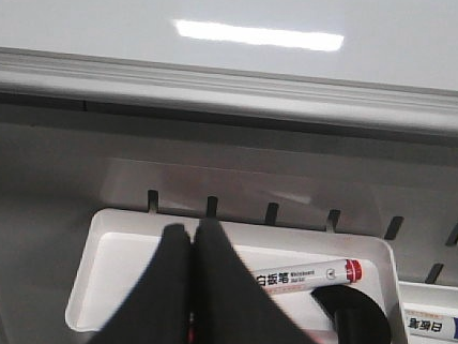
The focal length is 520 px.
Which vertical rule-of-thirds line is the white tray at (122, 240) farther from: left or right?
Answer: right
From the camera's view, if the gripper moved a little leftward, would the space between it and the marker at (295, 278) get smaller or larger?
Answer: larger
